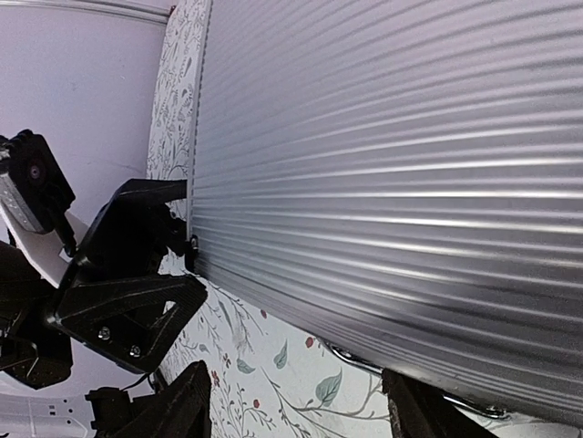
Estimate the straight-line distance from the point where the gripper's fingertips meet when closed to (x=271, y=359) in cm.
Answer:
11.8

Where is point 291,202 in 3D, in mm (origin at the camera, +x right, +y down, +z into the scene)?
(0, -4, 81)

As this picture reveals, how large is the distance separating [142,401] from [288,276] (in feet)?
1.63

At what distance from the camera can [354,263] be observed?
0.06m

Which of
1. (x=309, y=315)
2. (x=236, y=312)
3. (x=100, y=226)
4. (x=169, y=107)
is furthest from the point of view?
(x=169, y=107)

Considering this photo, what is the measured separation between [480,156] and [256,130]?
70 mm

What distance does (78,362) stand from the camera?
520 mm

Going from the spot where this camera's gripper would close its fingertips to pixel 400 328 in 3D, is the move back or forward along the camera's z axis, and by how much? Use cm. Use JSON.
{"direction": "back", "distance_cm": 3.9}

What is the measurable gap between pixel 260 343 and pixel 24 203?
0.18 meters

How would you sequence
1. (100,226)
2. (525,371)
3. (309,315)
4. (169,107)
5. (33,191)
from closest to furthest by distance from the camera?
(525,371) → (309,315) → (33,191) → (100,226) → (169,107)

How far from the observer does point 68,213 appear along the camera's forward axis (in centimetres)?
16.5

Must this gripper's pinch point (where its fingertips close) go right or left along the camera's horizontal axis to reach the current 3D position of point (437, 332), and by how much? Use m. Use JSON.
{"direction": "right", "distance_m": 0.024}

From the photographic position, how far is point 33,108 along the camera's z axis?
1.445 ft

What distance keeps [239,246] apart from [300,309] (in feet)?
0.12

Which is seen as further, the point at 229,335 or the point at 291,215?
the point at 229,335

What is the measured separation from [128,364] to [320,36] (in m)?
0.18

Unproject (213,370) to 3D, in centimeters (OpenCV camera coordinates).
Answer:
(-8.2, 15.8, 28.7)

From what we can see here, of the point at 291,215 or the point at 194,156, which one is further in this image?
the point at 194,156

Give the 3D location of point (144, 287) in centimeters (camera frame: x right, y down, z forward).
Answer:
(-6.7, 3.2, 12.6)

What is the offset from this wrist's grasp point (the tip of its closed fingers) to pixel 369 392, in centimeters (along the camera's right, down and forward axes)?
(3.6, 3.3, 3.9)

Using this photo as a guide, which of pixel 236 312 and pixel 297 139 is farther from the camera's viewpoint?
pixel 236 312

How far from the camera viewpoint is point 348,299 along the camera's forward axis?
6.5cm

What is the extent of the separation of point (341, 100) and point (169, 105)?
442 mm

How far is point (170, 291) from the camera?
0.413 ft

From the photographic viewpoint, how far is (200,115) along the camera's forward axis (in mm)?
139

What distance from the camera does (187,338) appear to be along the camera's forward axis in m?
0.35

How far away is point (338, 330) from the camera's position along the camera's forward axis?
67 millimetres
